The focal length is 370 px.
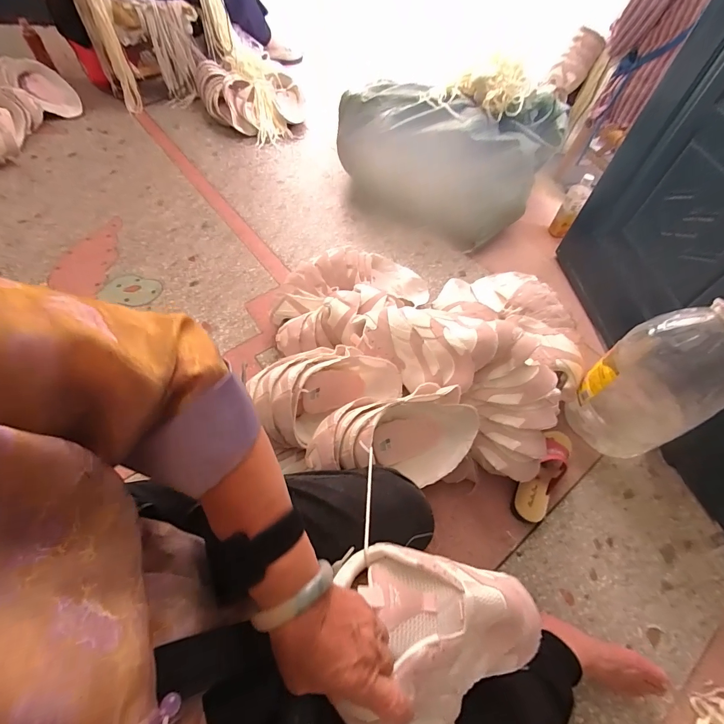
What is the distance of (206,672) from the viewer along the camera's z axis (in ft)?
0.780

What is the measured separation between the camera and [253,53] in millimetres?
1625

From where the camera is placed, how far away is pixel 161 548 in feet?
0.924

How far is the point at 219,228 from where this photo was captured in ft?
3.996

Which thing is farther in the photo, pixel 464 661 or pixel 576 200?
pixel 576 200

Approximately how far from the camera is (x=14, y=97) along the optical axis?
1.362 meters

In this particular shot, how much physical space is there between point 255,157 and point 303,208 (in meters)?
0.356

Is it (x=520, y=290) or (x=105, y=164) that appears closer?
(x=520, y=290)

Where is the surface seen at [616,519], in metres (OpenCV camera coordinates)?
(0.540, 0.334, 0.779)

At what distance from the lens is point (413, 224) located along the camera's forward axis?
1300mm

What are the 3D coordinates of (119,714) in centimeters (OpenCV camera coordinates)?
(-10.8, 15.6, 16.3)

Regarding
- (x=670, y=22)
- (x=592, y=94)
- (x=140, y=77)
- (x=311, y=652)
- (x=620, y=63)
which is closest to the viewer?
(x=311, y=652)

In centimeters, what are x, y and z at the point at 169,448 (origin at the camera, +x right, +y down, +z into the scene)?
(-13.0, 5.8, 24.7)

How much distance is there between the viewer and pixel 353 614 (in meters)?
0.284

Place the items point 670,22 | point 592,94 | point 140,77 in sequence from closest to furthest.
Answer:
point 670,22
point 592,94
point 140,77

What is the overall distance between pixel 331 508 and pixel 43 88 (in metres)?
2.008

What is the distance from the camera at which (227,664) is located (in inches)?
9.95

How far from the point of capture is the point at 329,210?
4.313ft

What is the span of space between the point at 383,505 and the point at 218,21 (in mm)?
1993

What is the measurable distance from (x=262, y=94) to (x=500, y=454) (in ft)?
5.547

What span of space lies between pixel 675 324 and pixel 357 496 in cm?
63.9

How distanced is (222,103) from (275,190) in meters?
0.536

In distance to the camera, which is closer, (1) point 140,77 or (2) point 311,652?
(2) point 311,652
